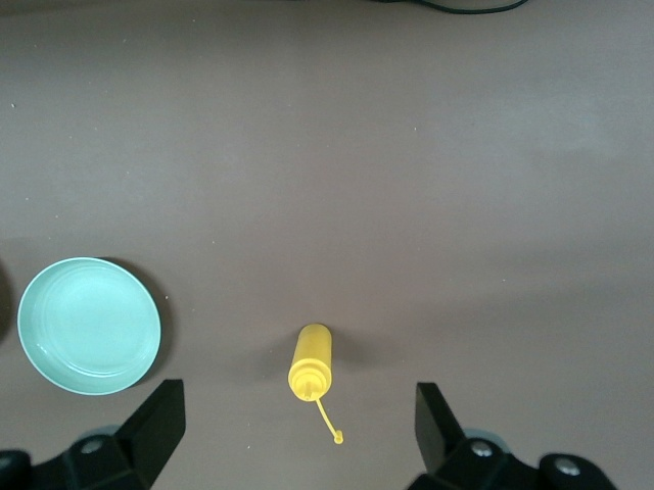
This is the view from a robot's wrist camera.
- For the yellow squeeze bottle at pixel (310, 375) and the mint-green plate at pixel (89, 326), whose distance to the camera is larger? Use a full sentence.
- Comparing the mint-green plate at pixel (89, 326) and the yellow squeeze bottle at pixel (310, 375), the more distant object is the mint-green plate.
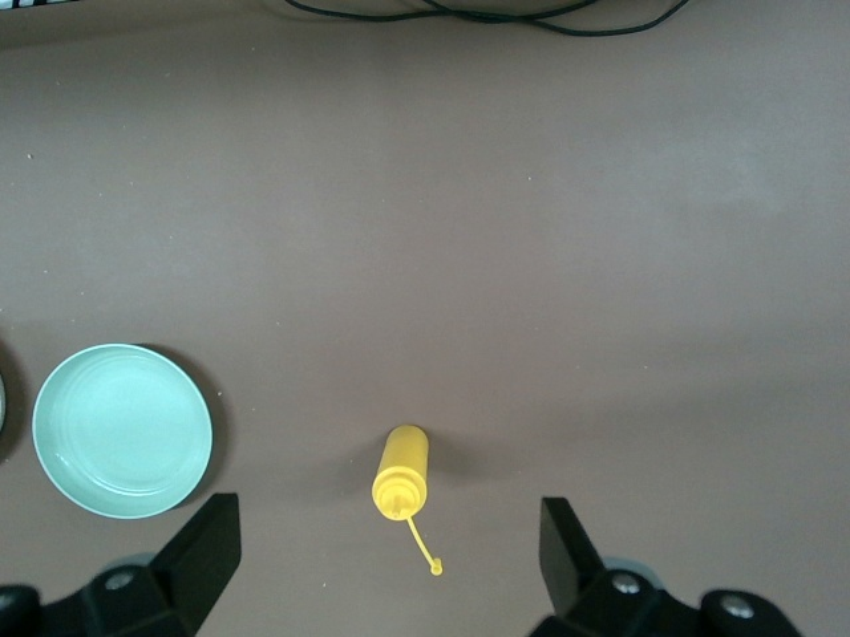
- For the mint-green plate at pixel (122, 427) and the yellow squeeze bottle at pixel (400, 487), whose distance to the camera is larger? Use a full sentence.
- Comparing the yellow squeeze bottle at pixel (400, 487) and the mint-green plate at pixel (122, 427), the more distant object is the mint-green plate.
